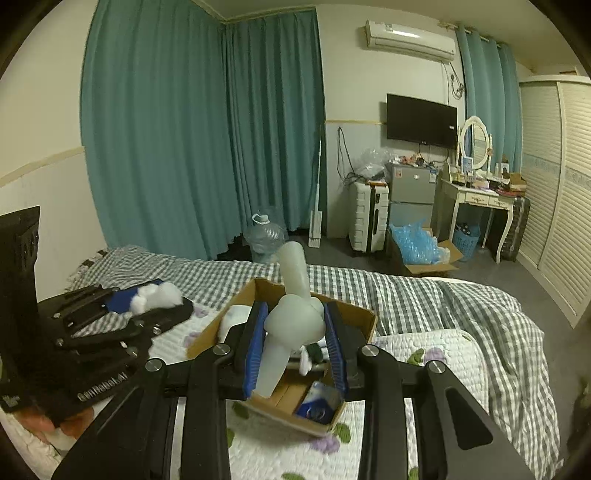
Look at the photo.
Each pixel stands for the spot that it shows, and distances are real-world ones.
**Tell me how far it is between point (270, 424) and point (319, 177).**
I get 198.3 centimeters.

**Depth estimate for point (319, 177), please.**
Around 201.0 centimeters.

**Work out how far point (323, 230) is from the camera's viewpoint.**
It's roughly 221.5 centimeters from the lens.

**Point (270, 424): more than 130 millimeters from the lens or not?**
Yes.

